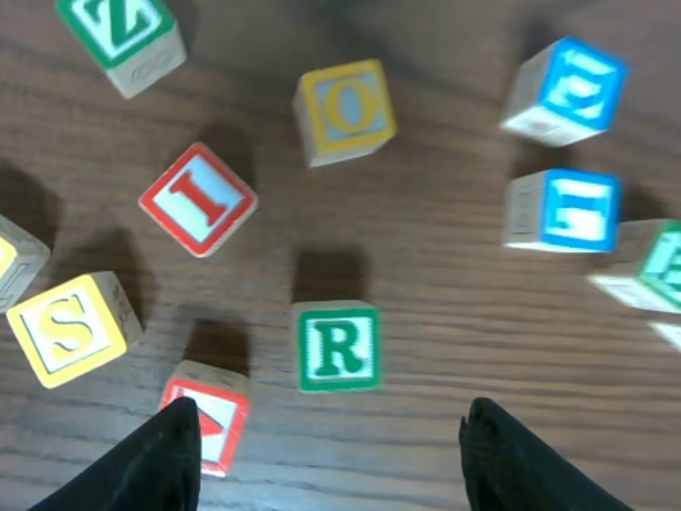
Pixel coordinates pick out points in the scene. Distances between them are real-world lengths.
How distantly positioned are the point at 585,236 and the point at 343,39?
0.417 ft

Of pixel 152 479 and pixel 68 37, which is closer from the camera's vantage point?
pixel 152 479

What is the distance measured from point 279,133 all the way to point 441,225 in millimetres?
80

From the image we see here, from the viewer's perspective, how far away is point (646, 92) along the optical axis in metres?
0.236

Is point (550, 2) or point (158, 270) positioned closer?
point (158, 270)

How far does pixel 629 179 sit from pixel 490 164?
7.0 cm

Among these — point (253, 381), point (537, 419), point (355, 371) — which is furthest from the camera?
point (537, 419)

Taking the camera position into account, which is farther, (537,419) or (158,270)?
(537,419)

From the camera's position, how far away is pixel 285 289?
205 mm

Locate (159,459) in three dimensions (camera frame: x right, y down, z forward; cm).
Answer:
(-2.7, 3.1, 7.3)

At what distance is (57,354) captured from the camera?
16.2cm

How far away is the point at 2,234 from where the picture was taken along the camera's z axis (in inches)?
6.36

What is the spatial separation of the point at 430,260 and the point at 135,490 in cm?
16.8

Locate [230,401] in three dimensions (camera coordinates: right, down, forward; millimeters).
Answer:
(-38, 51, 172)

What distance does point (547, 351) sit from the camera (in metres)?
0.226

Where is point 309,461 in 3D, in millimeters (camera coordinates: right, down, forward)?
(-13, 86, 207)

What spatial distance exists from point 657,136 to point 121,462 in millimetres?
261

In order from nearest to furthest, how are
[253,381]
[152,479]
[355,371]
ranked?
[152,479], [355,371], [253,381]

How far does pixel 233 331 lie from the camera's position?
20.2 cm

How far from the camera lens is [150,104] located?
19.5cm

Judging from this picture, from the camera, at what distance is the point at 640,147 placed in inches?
9.25

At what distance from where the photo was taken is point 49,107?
189 mm

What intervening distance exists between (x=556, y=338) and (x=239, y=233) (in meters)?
0.149
